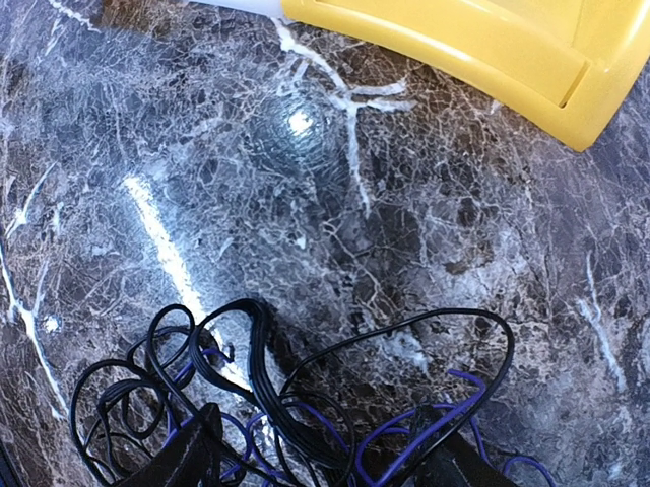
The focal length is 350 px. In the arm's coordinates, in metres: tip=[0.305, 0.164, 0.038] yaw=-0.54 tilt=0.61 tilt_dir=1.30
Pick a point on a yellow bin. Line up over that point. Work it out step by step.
Yellow bin: at (563, 61)
Going straight down, the gripper lands at: (330, 395)
Gap right in the picture ≈ 0.079 m
Gap up in the picture ≈ 0.102 m
Picture right, in the arm's axes = (cos(yaw), sin(yaw)) = (cos(-0.54), sin(-0.54)) = (0.858, -0.514)
Picture up, in the arm's axes = (-sin(yaw), cos(yaw)) = (0.514, 0.858)
Move = gap right × picture right + gap up × picture up = 0.079 × (0.858, -0.514) + 0.102 × (0.514, 0.858) = (0.120, 0.047) m
Goal = tip + move = (0.305, 0.164) + (0.120, 0.047) = (0.425, 0.211) m
Length of the move = √(0.120² + 0.047²) = 0.129 m
Lined up already (within 0.02 m)? 0.129 ≥ 0.02, so no
